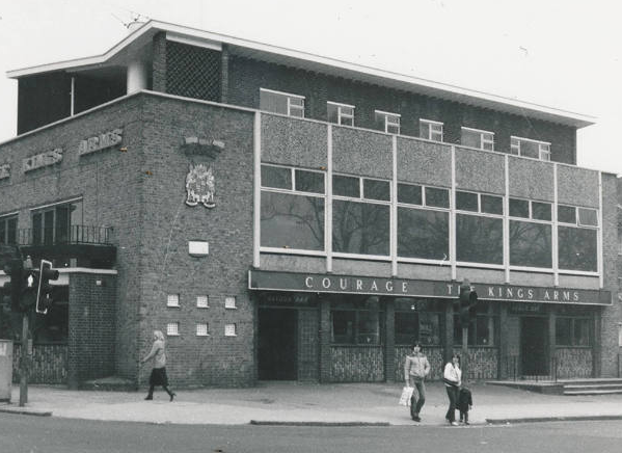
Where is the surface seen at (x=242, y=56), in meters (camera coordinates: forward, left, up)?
(31.68, 2.12, 5.25)

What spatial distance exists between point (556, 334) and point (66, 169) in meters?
18.5

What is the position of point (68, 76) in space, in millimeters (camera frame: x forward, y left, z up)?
(33884, 8018, 4952)

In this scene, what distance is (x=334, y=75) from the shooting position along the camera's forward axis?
34.0 metres

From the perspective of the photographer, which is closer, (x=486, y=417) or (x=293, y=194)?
(x=486, y=417)

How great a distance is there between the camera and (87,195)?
30.2 metres

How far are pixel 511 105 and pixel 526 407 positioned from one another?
1448cm

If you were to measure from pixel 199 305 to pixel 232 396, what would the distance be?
120 inches

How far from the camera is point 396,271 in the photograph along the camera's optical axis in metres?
32.8

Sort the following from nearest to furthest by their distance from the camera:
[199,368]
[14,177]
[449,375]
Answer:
[449,375], [199,368], [14,177]

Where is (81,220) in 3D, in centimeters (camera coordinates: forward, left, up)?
(3041, 679, 17)

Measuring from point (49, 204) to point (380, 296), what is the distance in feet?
35.4

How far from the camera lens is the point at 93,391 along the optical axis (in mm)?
26906

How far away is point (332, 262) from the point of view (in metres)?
31.3

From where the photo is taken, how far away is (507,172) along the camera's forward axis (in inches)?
1432

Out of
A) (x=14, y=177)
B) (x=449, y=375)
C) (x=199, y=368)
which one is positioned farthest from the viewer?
(x=14, y=177)

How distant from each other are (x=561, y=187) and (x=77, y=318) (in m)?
19.2

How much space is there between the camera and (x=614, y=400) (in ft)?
106

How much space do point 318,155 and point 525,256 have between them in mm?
9775

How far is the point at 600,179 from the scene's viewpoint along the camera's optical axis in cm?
3940

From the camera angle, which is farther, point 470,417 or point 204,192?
point 204,192

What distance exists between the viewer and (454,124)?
37297 millimetres

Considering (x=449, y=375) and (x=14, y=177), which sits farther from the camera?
(x=14, y=177)
